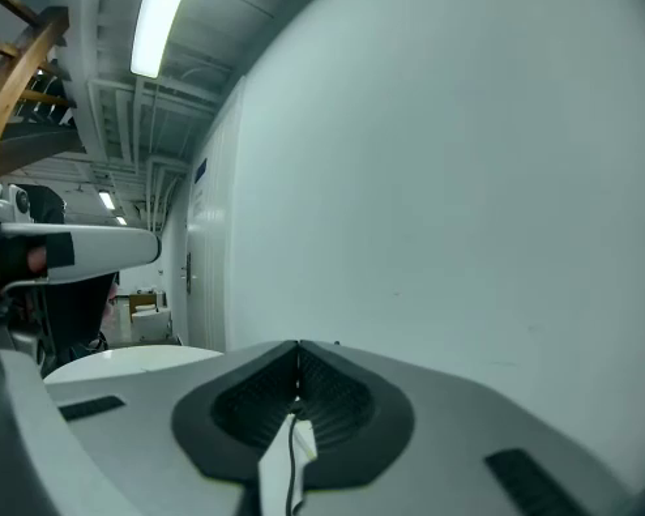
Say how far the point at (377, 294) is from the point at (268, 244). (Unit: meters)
It comes to 0.325 m.

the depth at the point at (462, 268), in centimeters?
Estimated at 23.0 cm.

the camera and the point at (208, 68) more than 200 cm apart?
nope

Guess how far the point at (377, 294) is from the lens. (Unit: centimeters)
Looks like 31.2 cm.

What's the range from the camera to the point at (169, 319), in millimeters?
About 2049 mm.

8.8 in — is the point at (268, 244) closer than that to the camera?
nope

